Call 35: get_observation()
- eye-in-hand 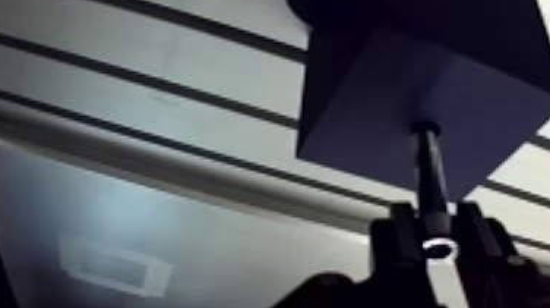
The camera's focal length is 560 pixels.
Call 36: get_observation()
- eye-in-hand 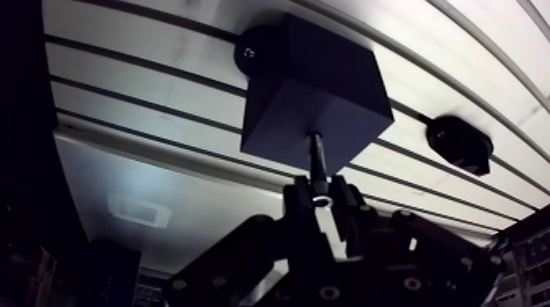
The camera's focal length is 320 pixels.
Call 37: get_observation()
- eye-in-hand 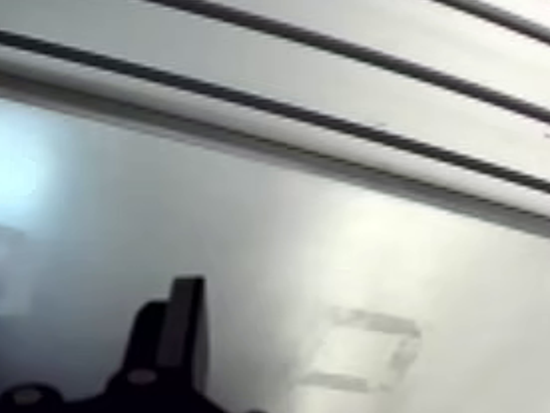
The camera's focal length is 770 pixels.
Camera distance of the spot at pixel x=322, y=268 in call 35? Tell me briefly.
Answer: 43.0 centimetres.
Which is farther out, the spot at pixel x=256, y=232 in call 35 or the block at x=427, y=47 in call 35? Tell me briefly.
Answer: My answer is the spot at pixel x=256, y=232 in call 35.
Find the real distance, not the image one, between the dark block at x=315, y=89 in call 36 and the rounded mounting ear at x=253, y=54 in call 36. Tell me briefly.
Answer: approx 7.3 centimetres
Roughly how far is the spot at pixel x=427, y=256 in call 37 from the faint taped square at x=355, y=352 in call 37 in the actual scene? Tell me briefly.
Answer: Close to 11.2 centimetres.
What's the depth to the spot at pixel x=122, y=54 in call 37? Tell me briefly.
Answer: Looks like 41.8 centimetres.
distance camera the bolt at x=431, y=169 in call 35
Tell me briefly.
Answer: It's 18.0 centimetres away.
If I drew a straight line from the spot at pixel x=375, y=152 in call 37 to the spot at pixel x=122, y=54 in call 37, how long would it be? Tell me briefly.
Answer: Best guess: 16.5 centimetres.
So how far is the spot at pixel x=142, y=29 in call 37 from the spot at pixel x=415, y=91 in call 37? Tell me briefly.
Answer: approx 16.0 centimetres
